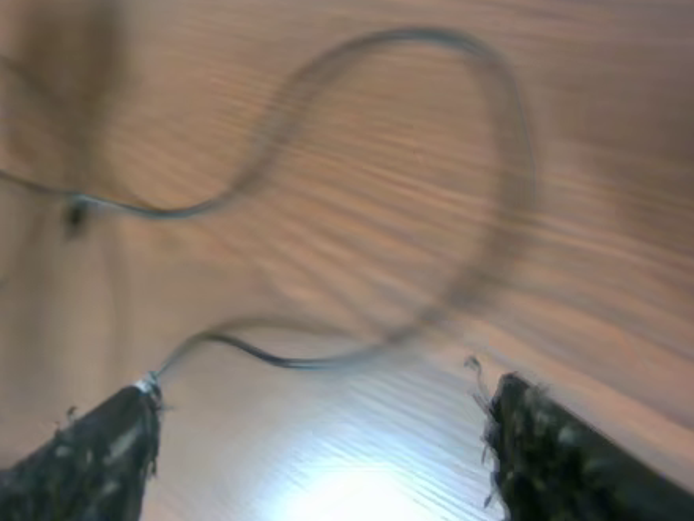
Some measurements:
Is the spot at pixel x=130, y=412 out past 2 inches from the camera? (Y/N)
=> Y.
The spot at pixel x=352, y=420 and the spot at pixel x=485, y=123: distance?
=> Just about 6.7 inches.
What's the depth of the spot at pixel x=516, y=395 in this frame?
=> Depth: 3.5 inches.
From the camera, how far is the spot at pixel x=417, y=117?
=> About 11.4 inches from the camera.
